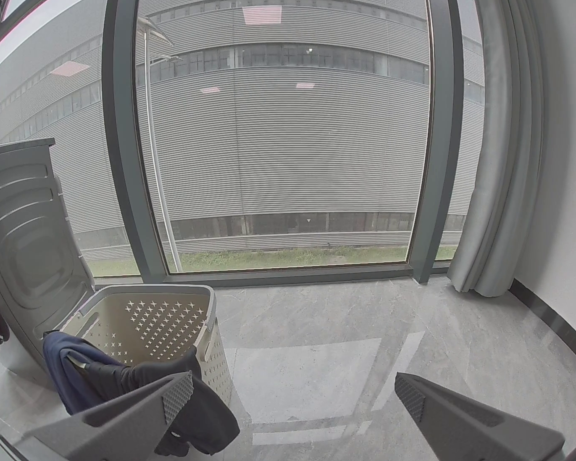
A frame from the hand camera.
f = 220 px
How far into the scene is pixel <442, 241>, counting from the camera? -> about 114.2 cm
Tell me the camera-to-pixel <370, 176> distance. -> about 106.2 cm
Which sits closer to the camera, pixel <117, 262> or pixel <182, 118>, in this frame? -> pixel <182, 118>
